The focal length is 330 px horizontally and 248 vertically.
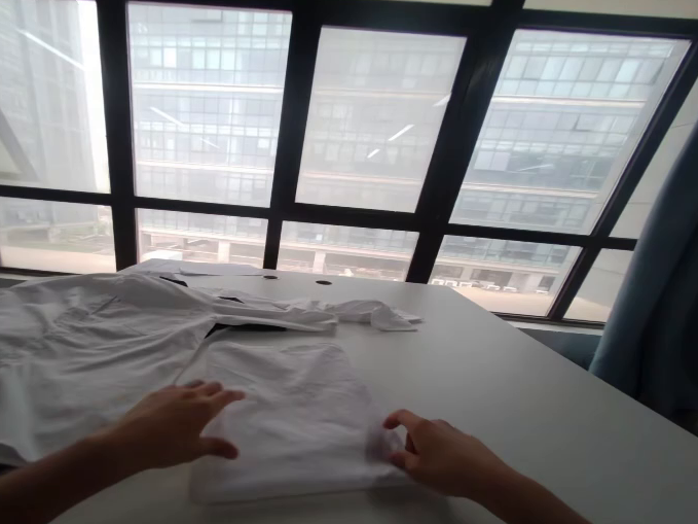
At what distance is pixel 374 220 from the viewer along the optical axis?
1.824m

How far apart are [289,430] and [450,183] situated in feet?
5.822

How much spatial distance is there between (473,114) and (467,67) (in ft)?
0.874

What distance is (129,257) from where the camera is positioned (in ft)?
5.668

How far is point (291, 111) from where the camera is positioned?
61.01 inches

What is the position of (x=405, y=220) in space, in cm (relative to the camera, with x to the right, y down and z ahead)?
(28.8, -29.4, 190.3)

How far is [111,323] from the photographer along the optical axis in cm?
55.9

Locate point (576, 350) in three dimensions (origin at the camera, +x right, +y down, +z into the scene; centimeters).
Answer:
(120.6, 65.1, 203.2)

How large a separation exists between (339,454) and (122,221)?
74.60 inches

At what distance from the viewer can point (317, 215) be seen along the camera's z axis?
1791 mm

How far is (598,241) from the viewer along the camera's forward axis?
2.129 m

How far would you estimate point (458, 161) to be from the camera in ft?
6.006

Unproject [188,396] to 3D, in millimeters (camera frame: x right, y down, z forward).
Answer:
(-157, 176, 289)

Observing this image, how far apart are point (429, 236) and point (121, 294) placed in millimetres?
1566

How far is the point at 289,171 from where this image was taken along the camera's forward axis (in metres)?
1.659

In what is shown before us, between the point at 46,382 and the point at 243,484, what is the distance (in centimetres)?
32.6

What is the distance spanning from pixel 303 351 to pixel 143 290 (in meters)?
0.442

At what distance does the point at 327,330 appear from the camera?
0.746 meters
